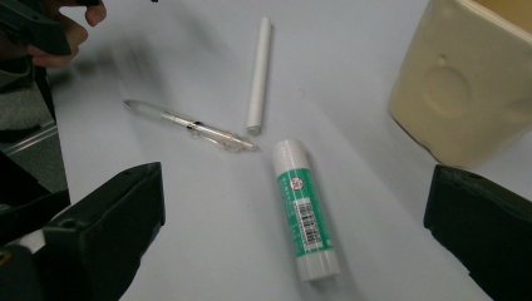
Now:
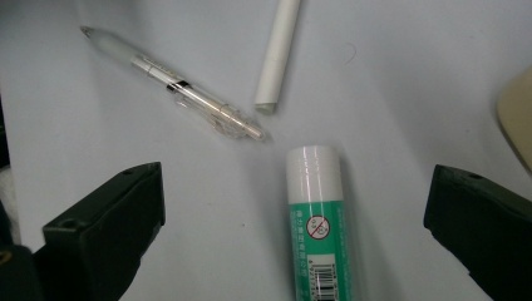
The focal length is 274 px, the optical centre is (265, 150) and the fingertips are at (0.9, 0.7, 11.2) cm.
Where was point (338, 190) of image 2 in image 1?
[304, 162]
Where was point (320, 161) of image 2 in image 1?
[290, 147]
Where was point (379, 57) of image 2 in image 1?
[320, 93]
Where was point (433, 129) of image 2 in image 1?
[360, 129]
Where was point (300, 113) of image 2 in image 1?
[276, 131]
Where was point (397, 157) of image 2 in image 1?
[341, 148]
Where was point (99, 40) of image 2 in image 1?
[138, 106]
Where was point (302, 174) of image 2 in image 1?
[281, 155]
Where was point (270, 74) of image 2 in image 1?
[254, 110]
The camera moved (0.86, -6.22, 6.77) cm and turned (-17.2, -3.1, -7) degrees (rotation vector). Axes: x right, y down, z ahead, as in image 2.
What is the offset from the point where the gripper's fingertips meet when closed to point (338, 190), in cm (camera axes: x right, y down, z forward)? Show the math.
Match in image 1: (304, 162)
Lens distortion: small
Corrected for the turn = (304, 162) rotated by (17.2, 3.1, 7) degrees = (324, 84)
Disparity in y = 84 - 190 = -106 px
Pixels from centre = 84 - 150 = -66 px
Depth = (focal length · move down - pixels from centre · move ahead) / disparity = (274 · (-6.22) - (-66) · 6.77) / (-106) = (-1704.28 - (-446.82)) / (-106) = -1257.46 / (-106) = 11.9 cm
Right of the camera = (x - centre x) · depth / focal length = (338 - 265) · 11.9 / 274 = 3.2 cm
Down from the camera = (y - centre y) · depth / focal length = (190 - 150) · 11.9 / 274 = 1.7 cm
Offset = (right, down, depth) - fingertips = (3.2, 1.7, 11.9) - (0.9, 0.7, 11.2) = (2.3, 1.0, 0.7) cm
Between the fingers? maybe
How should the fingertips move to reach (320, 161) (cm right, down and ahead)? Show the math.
Match in image 1: (290, 147)
Lens distortion: small
Corrected for the turn = (290, 147) rotated by (17.2, 3.1, 7) degrees = (312, 66)
Disparity in y = 66 - 161 = -95 px
Pixels from centre = 66 - 150 = -84 px
Depth = (focal length · move down - pixels from centre · move ahead) / disparity = (274 · (-6.22) - (-84) · 6.77) / (-95) = (-1704.28 - (-568.68)) / (-95) = -1135.6 / (-95) = 12.0 cm
Right of the camera = (x - centre x) · depth / focal length = (320 - 265) · 12.0 / 274 = 2.4 cm
Down from the camera = (y - centre y) · depth / focal length = (161 - 150) · 12.0 / 274 = 0.5 cm
Offset = (right, down, depth) - fingertips = (2.4, 0.5, 12.0) - (0.9, 0.7, 11.2) = (1.5, -0.2, 0.8) cm
Between the fingers? maybe
